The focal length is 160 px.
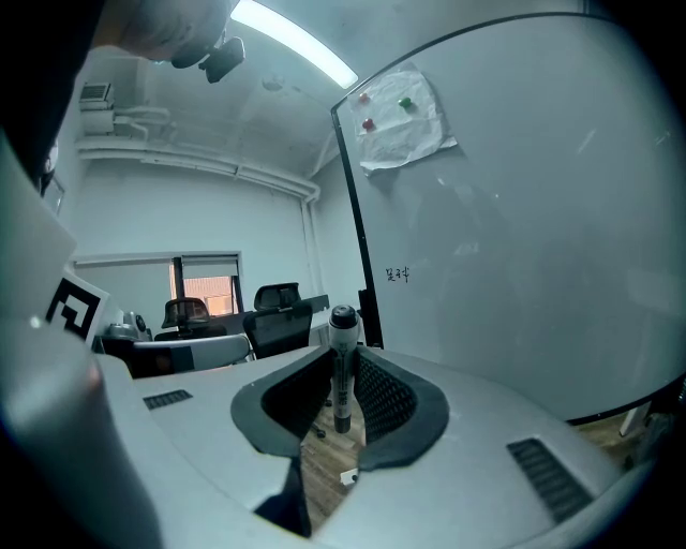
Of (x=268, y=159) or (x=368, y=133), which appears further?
(x=268, y=159)

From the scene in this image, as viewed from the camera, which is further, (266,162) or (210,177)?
(266,162)

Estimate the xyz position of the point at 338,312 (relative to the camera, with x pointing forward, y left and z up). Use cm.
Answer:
(9.4, 0.3, -2.6)

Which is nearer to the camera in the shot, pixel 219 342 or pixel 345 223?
pixel 219 342

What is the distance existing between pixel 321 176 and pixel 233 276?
7.505 ft

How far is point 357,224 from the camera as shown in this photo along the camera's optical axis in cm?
36.3

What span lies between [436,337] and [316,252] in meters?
2.66

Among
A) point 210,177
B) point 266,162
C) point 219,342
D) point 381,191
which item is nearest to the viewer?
point 219,342

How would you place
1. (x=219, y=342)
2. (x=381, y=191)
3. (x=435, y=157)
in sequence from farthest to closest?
(x=381, y=191) → (x=435, y=157) → (x=219, y=342)

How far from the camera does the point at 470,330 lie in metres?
0.22

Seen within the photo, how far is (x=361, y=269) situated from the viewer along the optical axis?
7.779ft

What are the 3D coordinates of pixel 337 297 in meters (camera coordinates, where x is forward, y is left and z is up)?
(2.724, 0.093, -0.475)

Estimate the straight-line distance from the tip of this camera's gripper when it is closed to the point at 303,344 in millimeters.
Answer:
1209

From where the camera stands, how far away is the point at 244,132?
5.672 feet

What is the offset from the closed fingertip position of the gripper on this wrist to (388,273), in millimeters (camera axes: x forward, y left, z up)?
(214, -100, 44)

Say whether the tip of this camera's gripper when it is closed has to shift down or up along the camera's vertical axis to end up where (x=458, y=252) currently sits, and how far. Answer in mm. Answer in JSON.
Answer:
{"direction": "up", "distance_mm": 81}

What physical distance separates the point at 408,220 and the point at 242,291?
2.20 metres

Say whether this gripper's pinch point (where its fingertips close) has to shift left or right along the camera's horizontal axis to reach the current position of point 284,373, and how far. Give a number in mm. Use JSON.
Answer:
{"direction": "left", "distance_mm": 21}

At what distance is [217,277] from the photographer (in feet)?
5.90

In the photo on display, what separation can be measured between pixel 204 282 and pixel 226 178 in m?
1.47

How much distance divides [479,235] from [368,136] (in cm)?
32.4

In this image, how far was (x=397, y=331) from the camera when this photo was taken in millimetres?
315

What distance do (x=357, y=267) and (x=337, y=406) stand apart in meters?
2.33

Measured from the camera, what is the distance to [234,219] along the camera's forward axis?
6.260 feet

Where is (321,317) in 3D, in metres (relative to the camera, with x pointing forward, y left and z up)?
(2.173, 0.298, -0.668)

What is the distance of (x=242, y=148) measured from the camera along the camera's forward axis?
6.222ft

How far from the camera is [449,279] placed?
0.24 m
